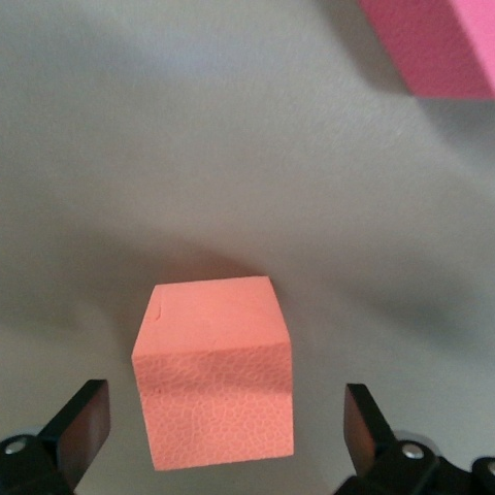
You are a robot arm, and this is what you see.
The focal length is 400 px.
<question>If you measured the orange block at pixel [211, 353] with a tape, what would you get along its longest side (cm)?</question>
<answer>7.9 cm.</answer>
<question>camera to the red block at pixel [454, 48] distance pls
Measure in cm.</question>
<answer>12.9 cm.</answer>
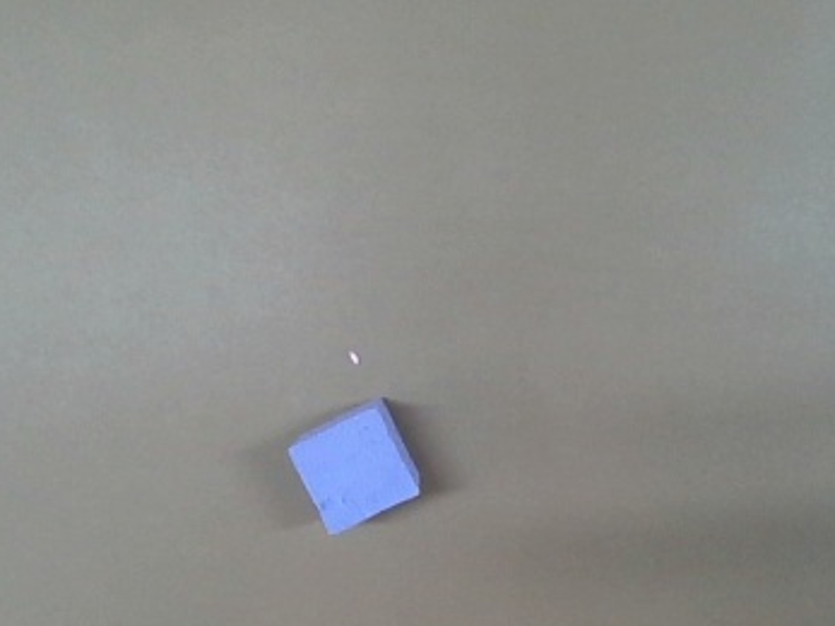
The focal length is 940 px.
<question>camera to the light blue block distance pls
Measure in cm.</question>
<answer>56.8 cm.</answer>
